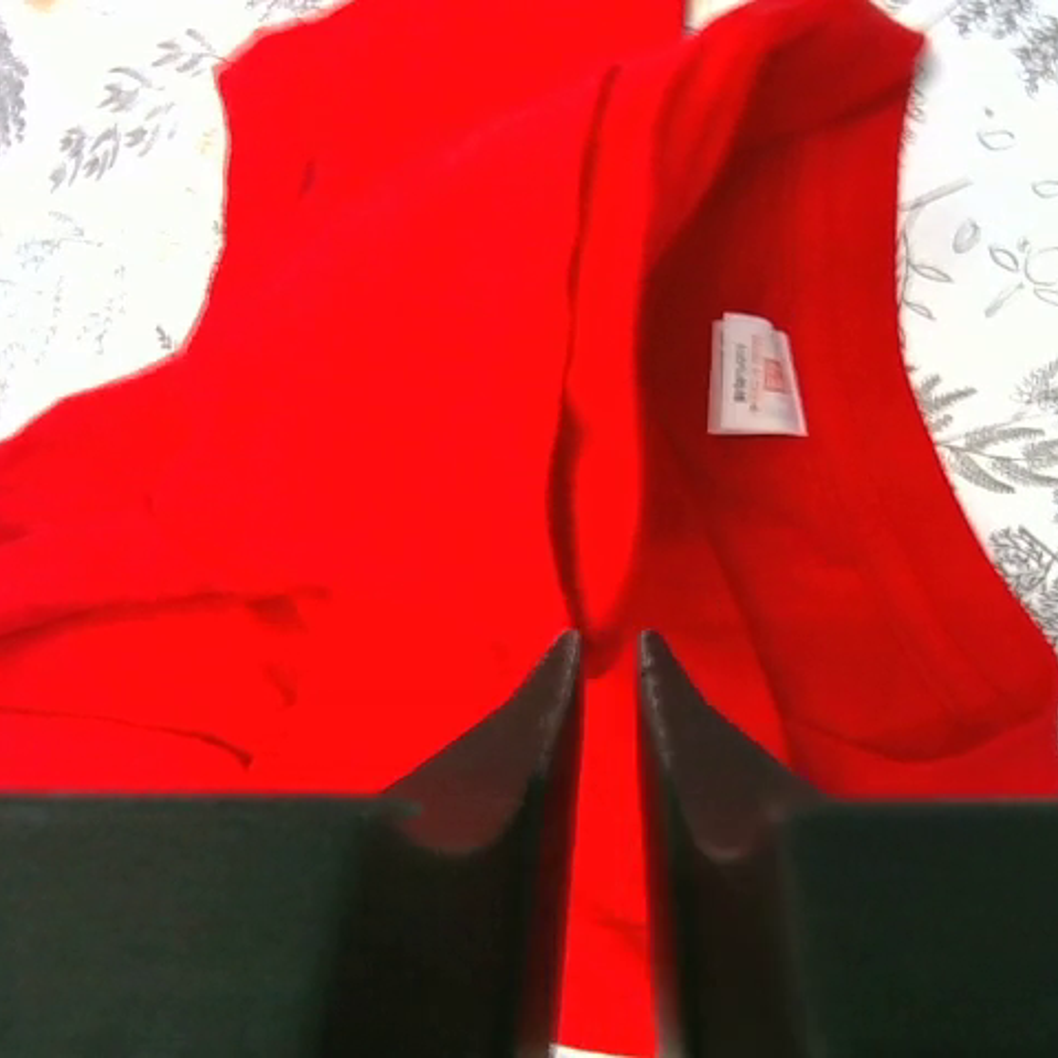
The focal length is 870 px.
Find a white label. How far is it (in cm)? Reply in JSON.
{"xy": [754, 378], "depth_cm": 19.4}
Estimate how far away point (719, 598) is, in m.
0.21
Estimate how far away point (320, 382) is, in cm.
25.3
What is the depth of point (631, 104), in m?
0.18
